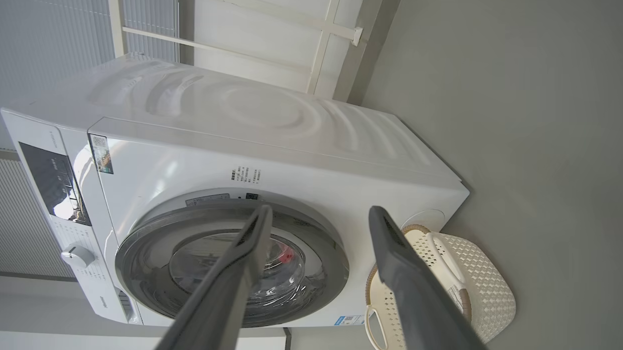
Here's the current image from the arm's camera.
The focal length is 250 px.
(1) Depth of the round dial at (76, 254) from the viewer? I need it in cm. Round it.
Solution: Roughly 47 centimetres
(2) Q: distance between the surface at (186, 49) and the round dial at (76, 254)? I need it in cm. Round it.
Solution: Roughly 113 centimetres
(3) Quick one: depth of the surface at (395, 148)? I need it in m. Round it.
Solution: Roughly 0.63 metres
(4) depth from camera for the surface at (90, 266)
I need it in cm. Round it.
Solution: Roughly 51 centimetres
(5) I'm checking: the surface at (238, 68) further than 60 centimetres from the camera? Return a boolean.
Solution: True
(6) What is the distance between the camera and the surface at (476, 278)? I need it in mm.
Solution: Roughly 405 millimetres
